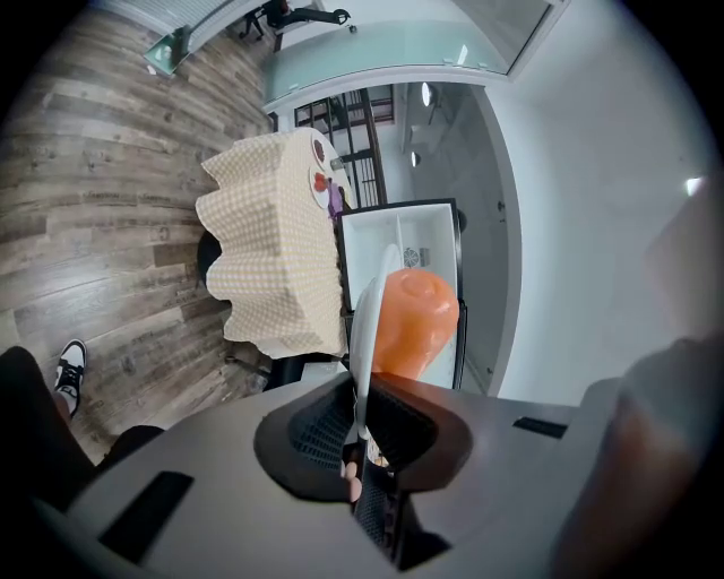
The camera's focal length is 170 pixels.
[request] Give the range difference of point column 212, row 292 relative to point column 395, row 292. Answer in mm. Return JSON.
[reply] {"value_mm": 235}
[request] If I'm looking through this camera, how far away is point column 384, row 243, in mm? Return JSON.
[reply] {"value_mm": 762}
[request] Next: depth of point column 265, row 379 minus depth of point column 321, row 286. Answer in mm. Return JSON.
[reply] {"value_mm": 540}
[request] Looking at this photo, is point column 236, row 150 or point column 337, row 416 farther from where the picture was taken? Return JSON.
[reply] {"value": "point column 236, row 150"}
